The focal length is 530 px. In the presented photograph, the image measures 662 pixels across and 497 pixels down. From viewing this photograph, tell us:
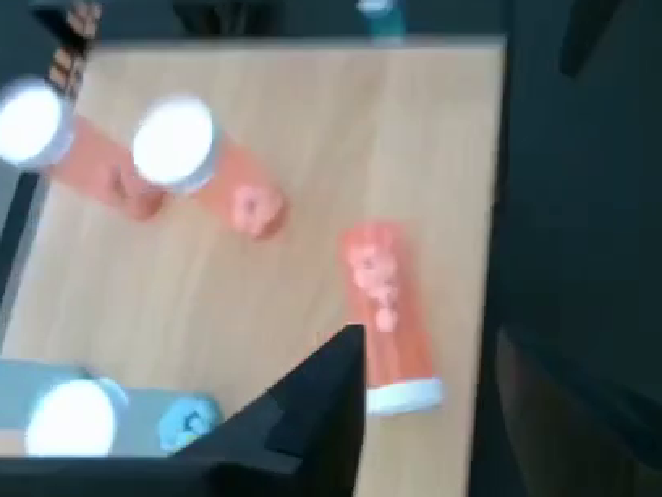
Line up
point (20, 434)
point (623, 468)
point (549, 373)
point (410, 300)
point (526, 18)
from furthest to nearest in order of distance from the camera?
point (526, 18) > point (20, 434) > point (410, 300) > point (549, 373) > point (623, 468)

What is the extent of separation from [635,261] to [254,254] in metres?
0.236

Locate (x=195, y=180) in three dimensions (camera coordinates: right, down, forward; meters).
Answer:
(-0.040, -0.020, 0.162)

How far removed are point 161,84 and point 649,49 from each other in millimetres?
314

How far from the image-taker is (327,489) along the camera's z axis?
68 mm

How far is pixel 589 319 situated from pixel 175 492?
1.041ft

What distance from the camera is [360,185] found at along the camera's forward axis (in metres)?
0.208

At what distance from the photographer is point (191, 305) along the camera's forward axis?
21.5 cm

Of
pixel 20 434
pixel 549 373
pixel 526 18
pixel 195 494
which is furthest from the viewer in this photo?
pixel 526 18

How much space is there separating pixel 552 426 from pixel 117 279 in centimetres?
19.6

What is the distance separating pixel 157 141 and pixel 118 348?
3.83 inches

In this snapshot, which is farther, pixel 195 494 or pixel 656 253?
pixel 656 253

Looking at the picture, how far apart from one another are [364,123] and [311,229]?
0.048 meters

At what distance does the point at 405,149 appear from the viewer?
206 mm

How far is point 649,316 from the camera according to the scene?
0.963 ft

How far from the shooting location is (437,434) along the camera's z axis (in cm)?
17.4

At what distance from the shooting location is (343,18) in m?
0.418

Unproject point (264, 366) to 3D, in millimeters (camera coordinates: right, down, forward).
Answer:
(-24, 44, 199)

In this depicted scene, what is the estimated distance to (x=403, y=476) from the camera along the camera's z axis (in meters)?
0.173

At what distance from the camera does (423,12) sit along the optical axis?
1.110 ft

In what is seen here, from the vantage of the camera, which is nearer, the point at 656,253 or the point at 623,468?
the point at 623,468

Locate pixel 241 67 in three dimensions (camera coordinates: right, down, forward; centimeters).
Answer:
(-3.9, -8.0, 24.0)

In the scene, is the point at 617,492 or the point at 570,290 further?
the point at 570,290
